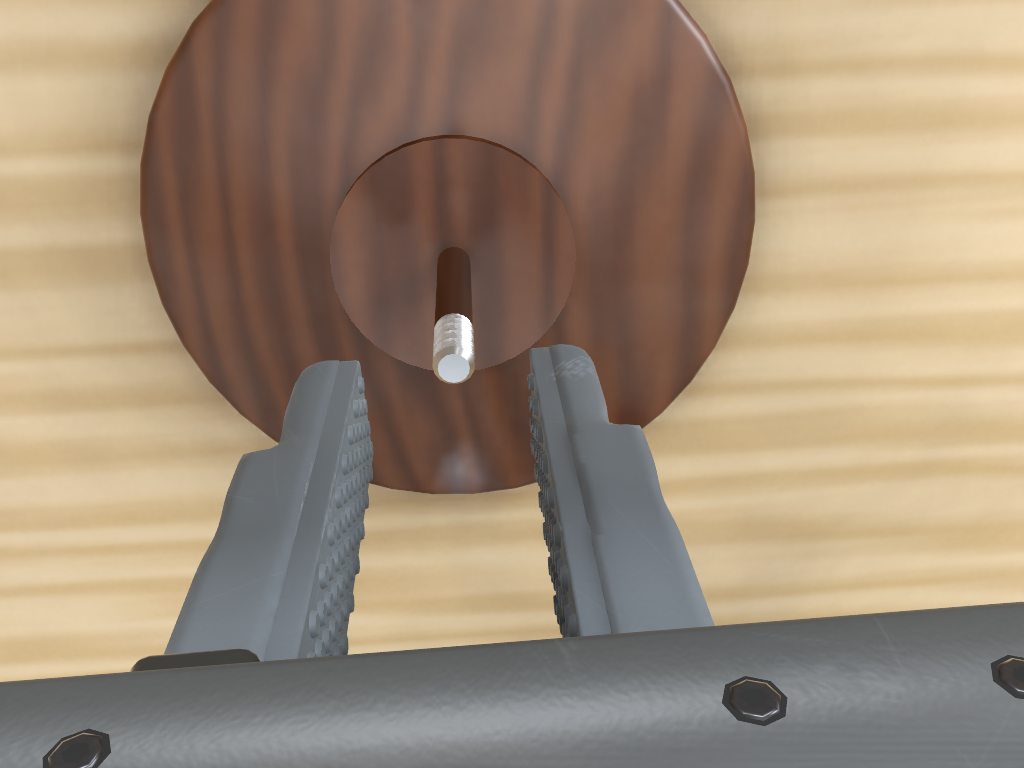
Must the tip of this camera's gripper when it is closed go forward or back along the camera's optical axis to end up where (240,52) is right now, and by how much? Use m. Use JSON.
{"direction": "forward", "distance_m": 0.051}

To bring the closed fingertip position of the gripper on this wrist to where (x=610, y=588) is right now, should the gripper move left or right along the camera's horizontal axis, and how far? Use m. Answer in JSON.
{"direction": "right", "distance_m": 0.022}

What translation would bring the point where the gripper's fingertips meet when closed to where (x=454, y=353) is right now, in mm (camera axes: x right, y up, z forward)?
(0, 9, 9)

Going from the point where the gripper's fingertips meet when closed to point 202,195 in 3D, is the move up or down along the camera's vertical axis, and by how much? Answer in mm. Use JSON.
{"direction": "up", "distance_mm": 50}

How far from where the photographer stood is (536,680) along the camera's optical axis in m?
0.072

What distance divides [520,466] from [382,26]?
0.411 ft

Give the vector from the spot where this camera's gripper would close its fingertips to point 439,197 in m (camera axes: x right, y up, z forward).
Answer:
(-0.006, 0.048, 0.055)

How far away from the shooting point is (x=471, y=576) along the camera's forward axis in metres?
0.313

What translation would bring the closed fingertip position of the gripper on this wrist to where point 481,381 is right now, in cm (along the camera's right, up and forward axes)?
(0.3, 0.4, 8.4)

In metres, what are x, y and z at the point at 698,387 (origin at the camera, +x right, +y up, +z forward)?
(0.057, -0.001, 0.285)

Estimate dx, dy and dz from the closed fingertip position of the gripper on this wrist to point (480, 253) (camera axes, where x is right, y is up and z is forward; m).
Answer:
(0.003, 0.035, 0.062)

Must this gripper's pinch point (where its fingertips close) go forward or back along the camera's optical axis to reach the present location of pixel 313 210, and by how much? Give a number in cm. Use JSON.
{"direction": "forward", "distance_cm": 6.1}

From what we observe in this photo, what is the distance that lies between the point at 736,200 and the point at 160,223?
0.481ft

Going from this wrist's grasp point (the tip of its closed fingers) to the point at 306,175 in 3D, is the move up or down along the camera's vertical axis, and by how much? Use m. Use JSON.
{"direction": "up", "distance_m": 0.053}

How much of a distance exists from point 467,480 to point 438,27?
12.6 centimetres

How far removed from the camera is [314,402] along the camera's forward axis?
14.3cm

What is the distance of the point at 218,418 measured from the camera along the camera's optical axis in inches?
11.04

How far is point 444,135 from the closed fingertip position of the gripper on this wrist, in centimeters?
8.1

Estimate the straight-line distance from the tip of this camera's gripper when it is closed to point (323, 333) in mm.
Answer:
87

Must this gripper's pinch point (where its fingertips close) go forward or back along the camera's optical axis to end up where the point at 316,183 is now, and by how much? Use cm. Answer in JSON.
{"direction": "forward", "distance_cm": 5.8}
